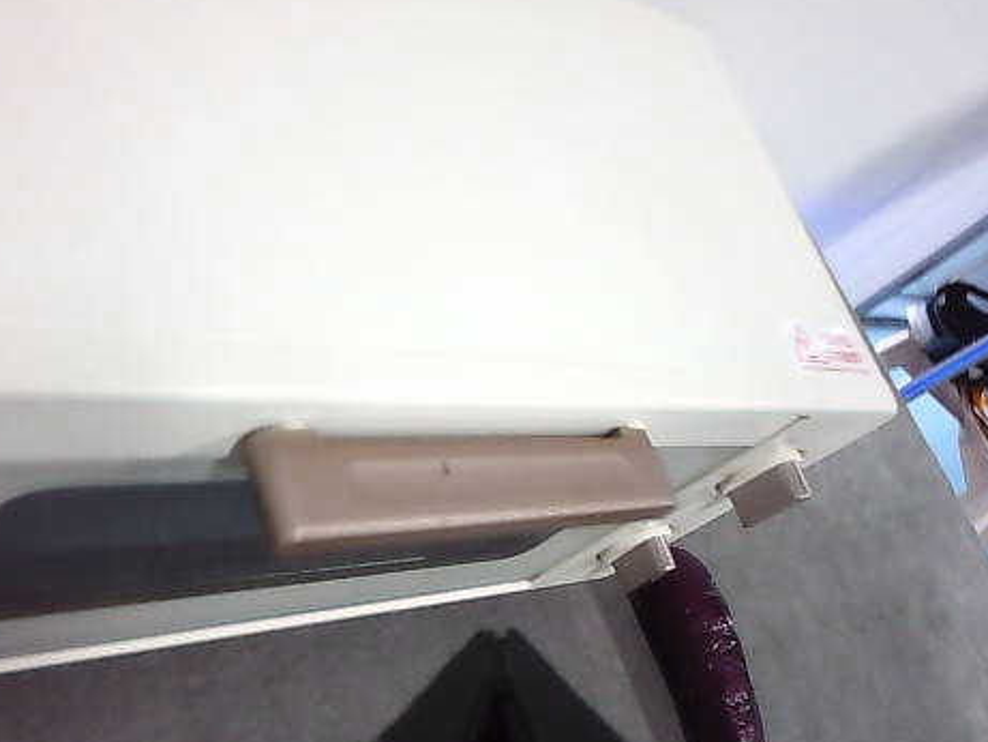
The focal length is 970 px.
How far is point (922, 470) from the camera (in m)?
0.85
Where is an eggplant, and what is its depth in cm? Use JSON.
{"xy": [682, 610], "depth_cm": 51.4}
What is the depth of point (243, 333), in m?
0.20
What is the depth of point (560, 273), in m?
0.28
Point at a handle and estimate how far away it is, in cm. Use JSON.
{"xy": [335, 492], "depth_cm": 20.7}
